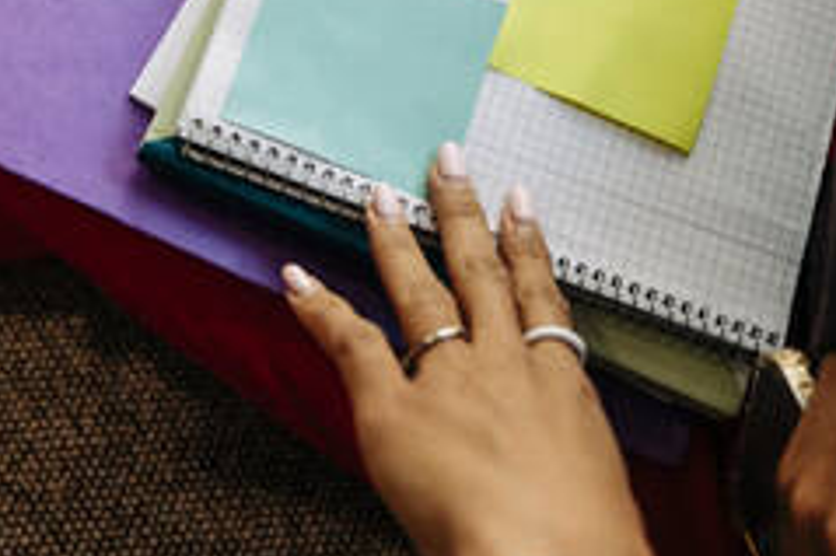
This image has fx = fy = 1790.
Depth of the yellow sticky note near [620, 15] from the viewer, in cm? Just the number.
65

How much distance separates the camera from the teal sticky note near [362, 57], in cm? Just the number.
62

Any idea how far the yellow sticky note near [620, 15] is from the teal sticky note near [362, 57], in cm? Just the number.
10

